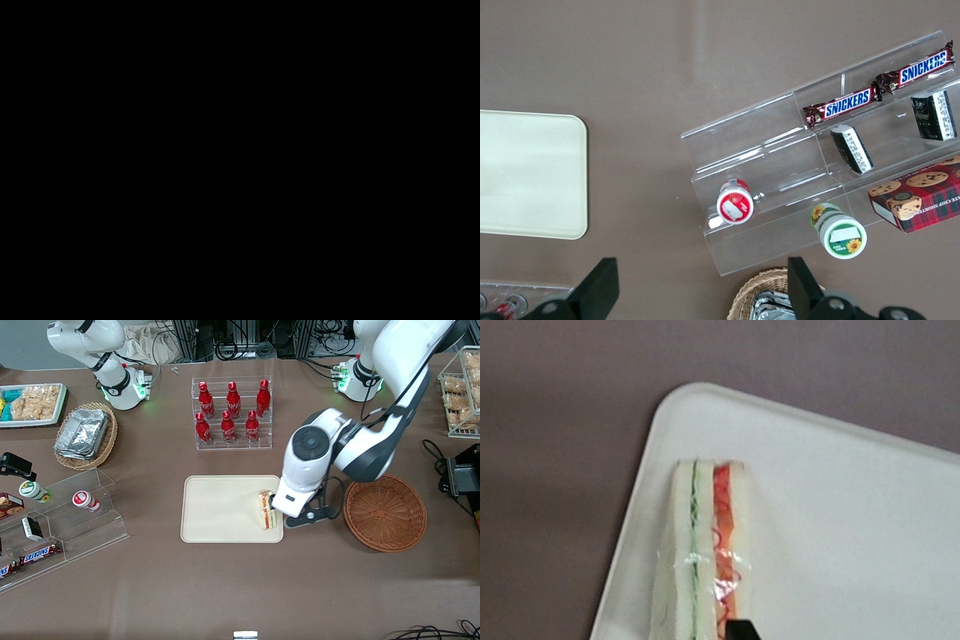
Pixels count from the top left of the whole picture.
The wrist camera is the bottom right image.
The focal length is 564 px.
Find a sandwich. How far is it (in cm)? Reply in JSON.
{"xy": [705, 578], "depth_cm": 35.1}
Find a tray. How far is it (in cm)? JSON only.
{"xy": [901, 559], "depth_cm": 40.8}
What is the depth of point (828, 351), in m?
0.40
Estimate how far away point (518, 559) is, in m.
0.41
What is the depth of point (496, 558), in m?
0.41
